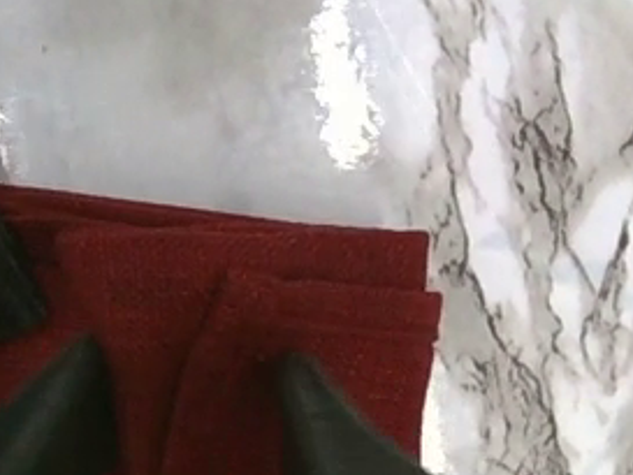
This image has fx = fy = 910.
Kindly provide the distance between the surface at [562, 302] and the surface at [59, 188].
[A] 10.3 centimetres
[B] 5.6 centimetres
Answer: A
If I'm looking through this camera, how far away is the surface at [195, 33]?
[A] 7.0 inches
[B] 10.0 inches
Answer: A
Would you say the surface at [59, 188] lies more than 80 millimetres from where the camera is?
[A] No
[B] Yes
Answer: B
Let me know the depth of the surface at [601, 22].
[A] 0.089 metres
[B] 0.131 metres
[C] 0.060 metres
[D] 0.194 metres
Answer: D
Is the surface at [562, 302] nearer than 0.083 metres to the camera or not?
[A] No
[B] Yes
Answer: A
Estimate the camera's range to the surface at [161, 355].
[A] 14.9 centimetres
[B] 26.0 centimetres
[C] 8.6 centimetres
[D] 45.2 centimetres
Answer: A
